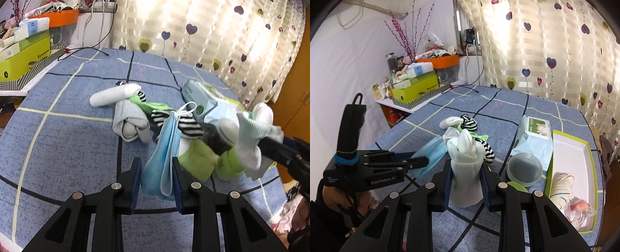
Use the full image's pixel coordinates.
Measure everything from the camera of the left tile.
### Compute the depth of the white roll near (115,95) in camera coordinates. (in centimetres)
around 21.3 cm

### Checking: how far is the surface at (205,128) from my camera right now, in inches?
around 11.8 in

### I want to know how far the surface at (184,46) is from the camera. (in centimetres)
around 64.4 cm

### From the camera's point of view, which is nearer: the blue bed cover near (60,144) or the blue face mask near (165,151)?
the blue face mask

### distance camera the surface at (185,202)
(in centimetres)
around 6.6 cm

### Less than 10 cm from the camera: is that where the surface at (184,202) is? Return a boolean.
true

